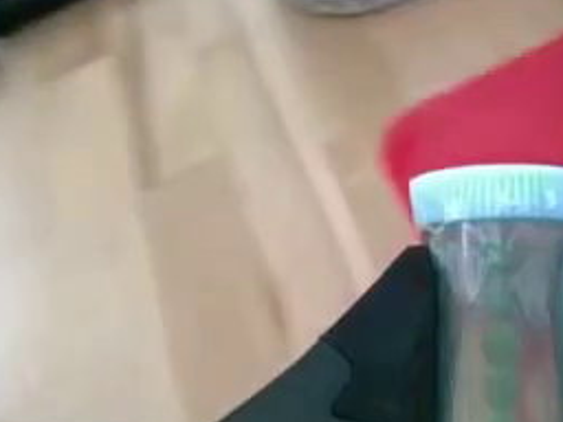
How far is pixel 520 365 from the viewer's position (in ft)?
0.275

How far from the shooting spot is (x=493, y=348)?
0.279 ft

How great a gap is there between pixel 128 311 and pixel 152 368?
0.106 feet

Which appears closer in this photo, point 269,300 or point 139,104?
point 269,300

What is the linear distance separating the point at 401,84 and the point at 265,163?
0.247 ft

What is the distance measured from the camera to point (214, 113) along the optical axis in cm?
37.8

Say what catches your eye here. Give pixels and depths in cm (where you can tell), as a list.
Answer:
- pale blue cap (506, 194): 8.8 cm
- slim clear-teal vial (502, 313)

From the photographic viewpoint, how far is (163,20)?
0.429 metres

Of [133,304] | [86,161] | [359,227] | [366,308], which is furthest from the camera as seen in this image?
[86,161]

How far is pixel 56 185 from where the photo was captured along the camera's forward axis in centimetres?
39.8

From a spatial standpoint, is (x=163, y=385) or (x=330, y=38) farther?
(x=330, y=38)

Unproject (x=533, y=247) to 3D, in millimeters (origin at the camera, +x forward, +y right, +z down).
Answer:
(86, 31, 5)

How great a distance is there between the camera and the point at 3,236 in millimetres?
395

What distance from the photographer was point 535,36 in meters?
0.319

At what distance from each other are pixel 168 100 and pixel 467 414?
331 mm

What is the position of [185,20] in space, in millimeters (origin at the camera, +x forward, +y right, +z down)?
(421, -52, -109)

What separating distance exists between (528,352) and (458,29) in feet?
0.931

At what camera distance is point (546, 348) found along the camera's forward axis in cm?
8.4
